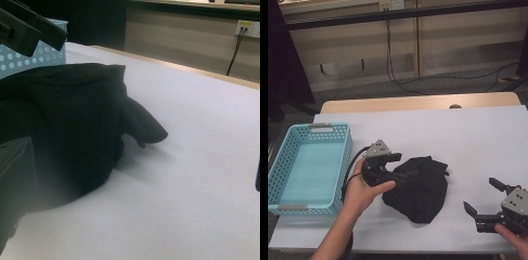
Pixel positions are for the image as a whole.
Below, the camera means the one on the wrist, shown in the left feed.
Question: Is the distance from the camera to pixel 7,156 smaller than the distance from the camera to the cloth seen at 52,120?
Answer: Yes

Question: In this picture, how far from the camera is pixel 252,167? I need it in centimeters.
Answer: Somewhere near 23.6 centimeters.

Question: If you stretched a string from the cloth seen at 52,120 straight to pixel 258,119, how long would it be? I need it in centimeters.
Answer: ~27.3 centimeters

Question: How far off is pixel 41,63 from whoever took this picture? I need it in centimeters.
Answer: It's 44.4 centimeters away.

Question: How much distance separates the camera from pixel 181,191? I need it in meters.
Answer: Roughly 0.206 meters from the viewpoint.

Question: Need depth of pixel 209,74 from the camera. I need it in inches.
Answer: Estimated at 21.3 inches.

